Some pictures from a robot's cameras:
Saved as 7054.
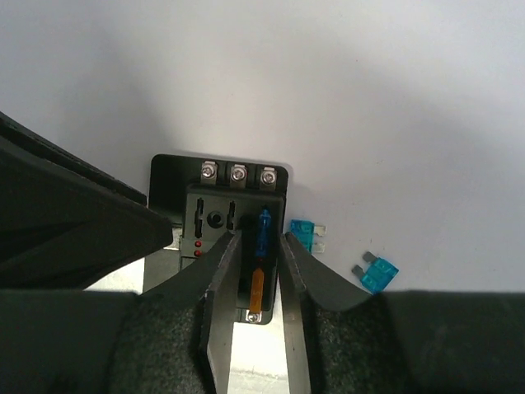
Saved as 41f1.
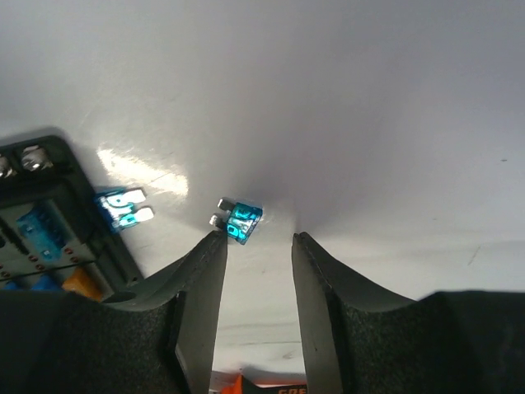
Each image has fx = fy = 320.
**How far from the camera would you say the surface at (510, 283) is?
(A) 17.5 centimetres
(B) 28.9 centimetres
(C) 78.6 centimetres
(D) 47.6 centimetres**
A

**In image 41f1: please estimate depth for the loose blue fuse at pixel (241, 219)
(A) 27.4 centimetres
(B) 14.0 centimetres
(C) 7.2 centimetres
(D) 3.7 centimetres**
B

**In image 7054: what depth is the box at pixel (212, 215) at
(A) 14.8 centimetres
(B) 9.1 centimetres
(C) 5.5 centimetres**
A

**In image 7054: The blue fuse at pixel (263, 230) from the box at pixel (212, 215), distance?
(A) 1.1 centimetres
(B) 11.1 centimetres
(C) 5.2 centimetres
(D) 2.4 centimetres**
D

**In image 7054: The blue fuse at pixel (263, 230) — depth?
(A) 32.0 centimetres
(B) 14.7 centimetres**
B

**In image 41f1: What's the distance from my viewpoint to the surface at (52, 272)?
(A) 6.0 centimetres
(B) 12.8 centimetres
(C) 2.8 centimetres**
B

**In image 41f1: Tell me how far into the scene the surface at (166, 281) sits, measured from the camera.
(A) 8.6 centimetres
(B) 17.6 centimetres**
A

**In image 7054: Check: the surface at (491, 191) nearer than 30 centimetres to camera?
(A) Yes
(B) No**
A

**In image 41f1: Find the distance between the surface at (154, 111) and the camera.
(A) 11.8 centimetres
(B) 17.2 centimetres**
A

